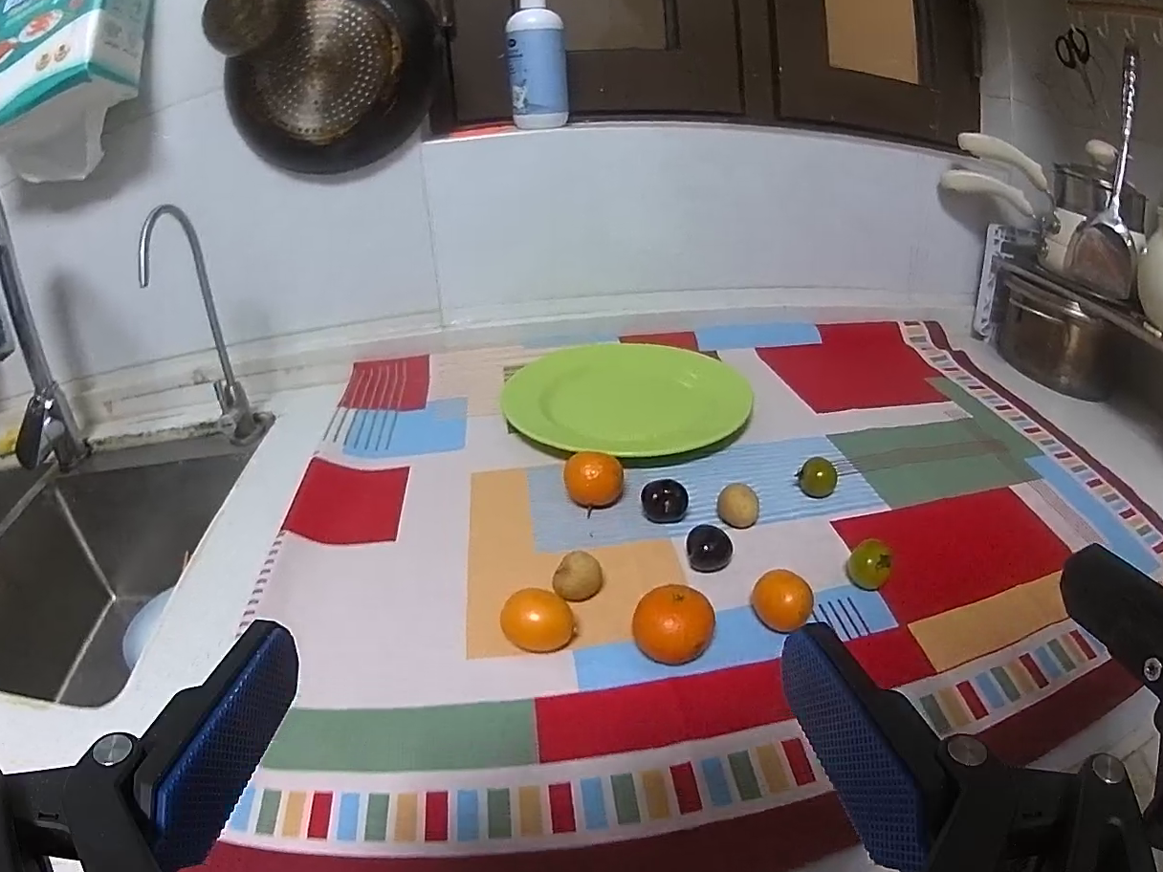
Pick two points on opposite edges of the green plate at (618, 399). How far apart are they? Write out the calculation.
True size ≈ 21.7 cm
Opposite edges: (501, 395), (752, 405)
Apparent size = √((752 - 501)² + (405 - 395)²) = 251 px
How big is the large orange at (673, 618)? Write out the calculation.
True size ≈ 3.9 cm
Opposite edges: (673, 584), (673, 664)
Apparent size = 664 - 584 = 80 px
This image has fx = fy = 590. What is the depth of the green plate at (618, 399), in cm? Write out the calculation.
Depth = focal length × true size / apparent size = 590 × 21.7 / 251 = 51.0 cm
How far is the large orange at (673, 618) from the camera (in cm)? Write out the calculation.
Depth = focal length × true size / apparent size = 590 × 3.9 / 80 = 28.8 cm
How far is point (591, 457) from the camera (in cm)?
38.6
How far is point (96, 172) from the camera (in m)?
0.476
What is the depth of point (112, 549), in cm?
59.2
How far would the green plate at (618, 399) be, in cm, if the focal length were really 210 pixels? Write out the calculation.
Depth = focal length × true size / apparent size = 210 × 21.7 / 251 = 18.2 cm
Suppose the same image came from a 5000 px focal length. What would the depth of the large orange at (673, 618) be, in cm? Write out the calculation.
Depth = focal length × true size / apparent size = 5000 × 3.9 / 80 = 243.8 cm
